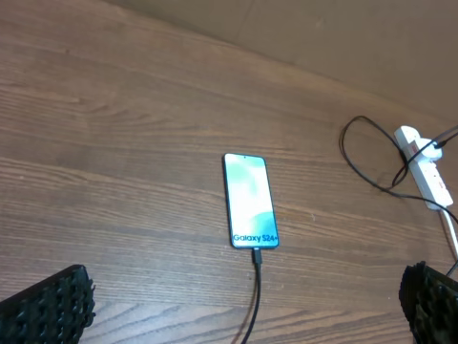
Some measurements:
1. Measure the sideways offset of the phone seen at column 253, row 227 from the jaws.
1.9 centimeters to the right
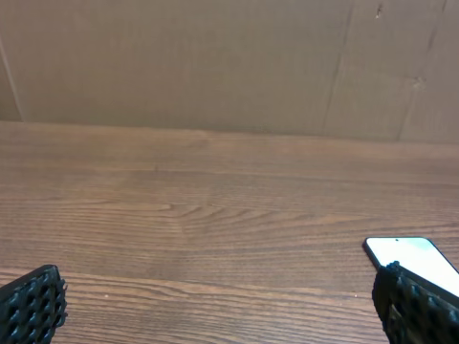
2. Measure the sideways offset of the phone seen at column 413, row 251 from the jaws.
21.4 centimeters to the right
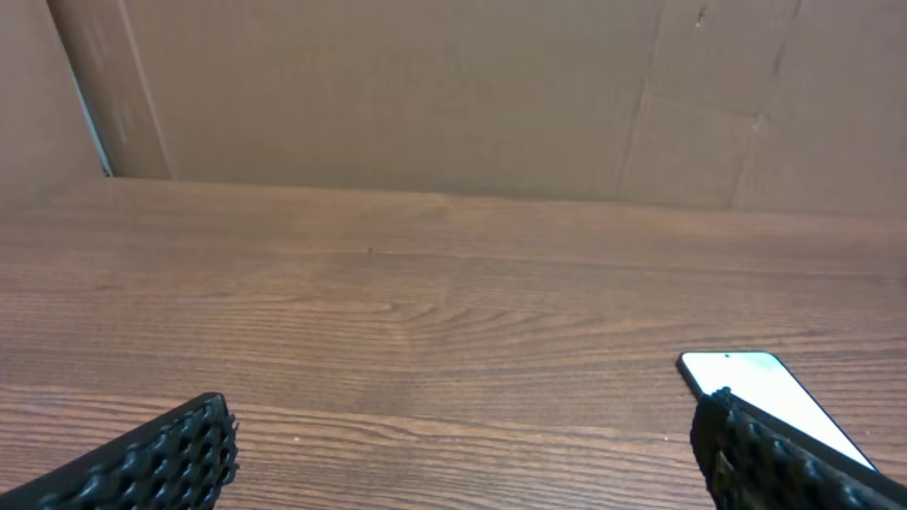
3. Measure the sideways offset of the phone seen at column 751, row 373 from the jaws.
21.4 centimeters to the right
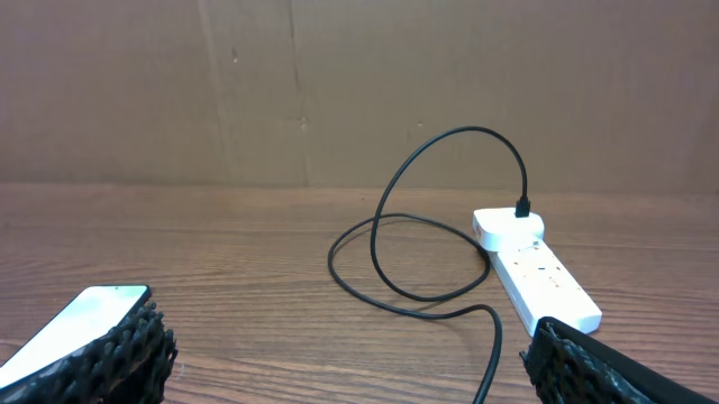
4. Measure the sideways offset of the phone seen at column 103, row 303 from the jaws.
26.3 centimeters to the left
